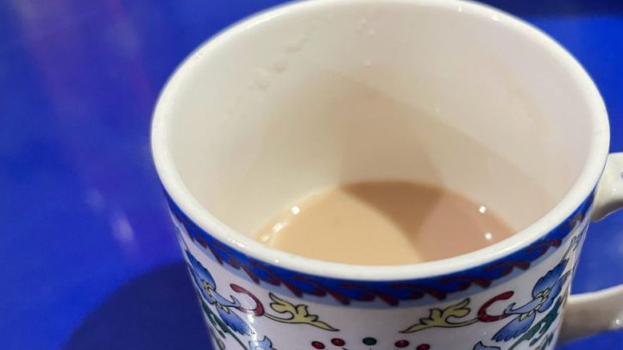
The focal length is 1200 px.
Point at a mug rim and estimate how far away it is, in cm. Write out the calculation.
Location: (349, 268)
Edge pixels: (151, 148), (607, 145)
Span in pixels = sqrt((607 - 151)^2 + (148 - 145)^2) = 456 px
Real span ≈ 8.1 cm
Depth = focal length * real span / span in pixels = 1200 * 8.1 / 456 = 21.3 cm
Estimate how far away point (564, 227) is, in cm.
20.8
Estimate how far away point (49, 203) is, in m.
0.313
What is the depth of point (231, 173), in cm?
26.8
